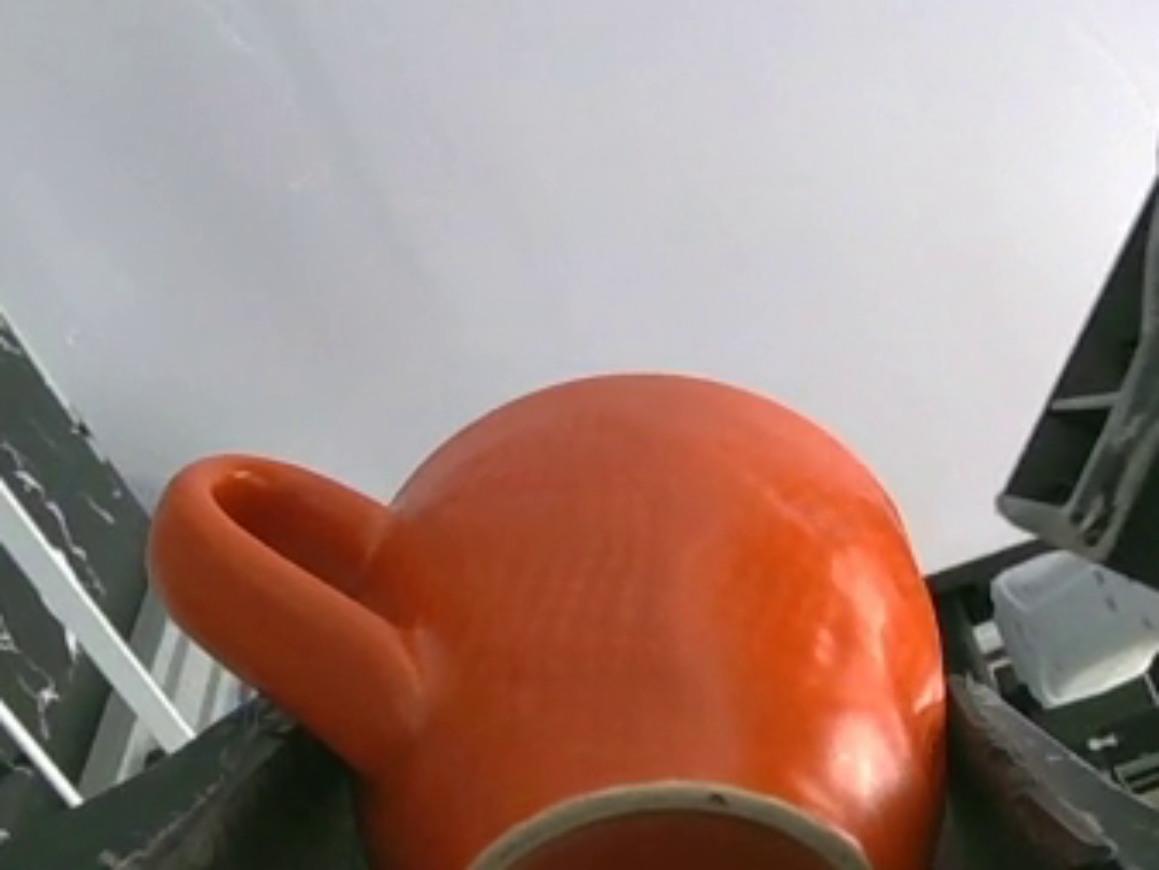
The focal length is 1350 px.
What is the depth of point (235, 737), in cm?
12.0
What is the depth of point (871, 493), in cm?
13.6
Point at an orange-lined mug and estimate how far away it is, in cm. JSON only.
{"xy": [620, 658], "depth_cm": 10.7}
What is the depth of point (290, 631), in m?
0.12
